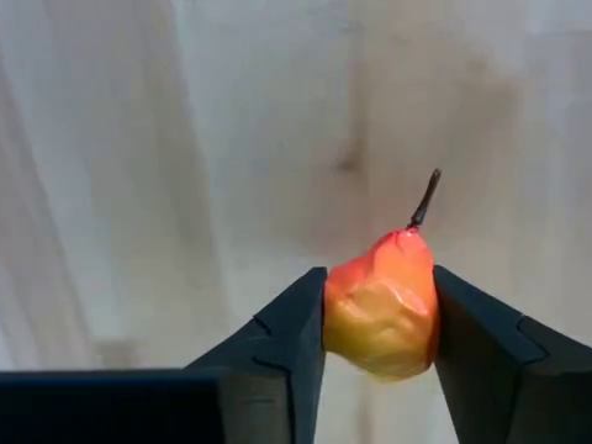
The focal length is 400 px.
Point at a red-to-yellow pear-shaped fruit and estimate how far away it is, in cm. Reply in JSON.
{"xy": [380, 306], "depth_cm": 8.4}
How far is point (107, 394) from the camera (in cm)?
3.4
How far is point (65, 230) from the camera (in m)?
0.115
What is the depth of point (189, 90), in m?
0.106
